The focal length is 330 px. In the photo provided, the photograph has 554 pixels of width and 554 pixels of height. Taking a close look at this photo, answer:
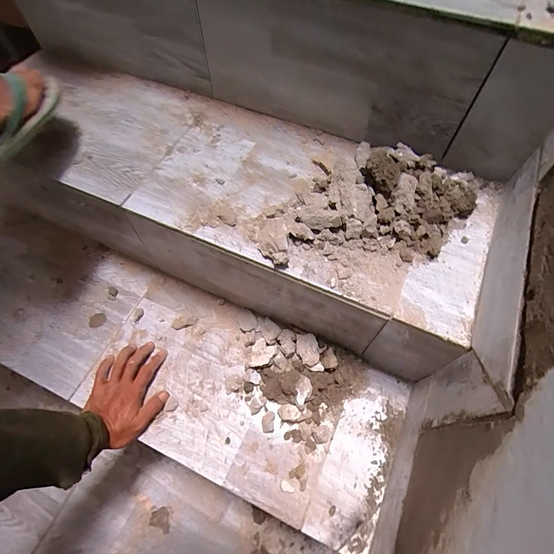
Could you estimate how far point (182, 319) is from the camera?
0.592 metres

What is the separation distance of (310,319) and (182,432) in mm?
263

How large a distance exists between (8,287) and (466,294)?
0.786 m

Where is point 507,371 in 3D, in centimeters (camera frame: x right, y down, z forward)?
(20.3, 8.3, 28.8)

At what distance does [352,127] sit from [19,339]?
67.3 centimetres

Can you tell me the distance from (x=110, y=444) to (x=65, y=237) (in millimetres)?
424

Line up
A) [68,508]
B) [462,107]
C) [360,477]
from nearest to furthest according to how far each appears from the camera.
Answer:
[462,107], [360,477], [68,508]

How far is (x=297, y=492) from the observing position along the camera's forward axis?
471 millimetres

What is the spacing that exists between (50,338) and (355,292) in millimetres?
531

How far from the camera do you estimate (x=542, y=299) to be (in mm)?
284

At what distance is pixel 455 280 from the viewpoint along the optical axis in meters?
0.419

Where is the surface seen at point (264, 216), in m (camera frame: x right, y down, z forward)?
(-0.018, -0.086, 0.468)

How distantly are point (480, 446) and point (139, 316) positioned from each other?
0.533 metres

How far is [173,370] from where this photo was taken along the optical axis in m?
0.554

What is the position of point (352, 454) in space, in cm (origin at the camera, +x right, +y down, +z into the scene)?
(11.2, 26.6, 49.2)

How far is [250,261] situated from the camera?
443mm

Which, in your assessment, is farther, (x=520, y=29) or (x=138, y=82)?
(x=138, y=82)

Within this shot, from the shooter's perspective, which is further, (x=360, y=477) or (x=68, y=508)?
(x=68, y=508)

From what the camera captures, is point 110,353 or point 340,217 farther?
point 110,353

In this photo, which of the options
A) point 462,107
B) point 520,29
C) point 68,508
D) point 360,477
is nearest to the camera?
point 520,29

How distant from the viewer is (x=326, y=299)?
43.2 centimetres

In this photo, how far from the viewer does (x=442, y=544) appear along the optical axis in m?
0.283

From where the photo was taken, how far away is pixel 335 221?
43.5 cm
